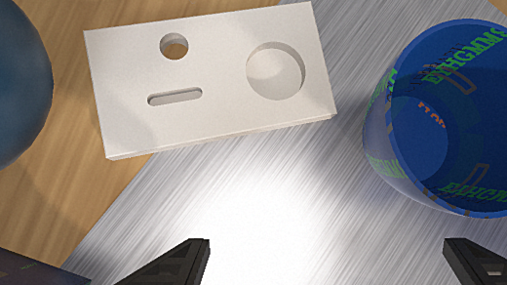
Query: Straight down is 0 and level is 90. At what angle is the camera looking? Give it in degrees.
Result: 10°
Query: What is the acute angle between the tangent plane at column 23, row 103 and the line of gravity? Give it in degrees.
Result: 13°
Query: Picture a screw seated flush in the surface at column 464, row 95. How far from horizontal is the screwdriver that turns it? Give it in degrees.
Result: 16°
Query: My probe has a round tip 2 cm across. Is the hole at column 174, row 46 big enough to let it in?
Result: No
